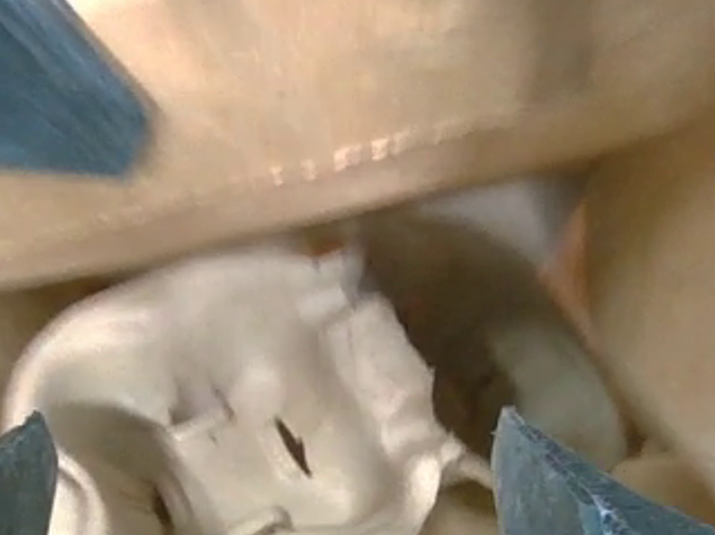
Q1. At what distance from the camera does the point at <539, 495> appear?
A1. around 4.8 inches

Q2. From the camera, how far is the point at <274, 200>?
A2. around 5.1 inches

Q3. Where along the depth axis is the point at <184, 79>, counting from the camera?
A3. around 4.2 inches

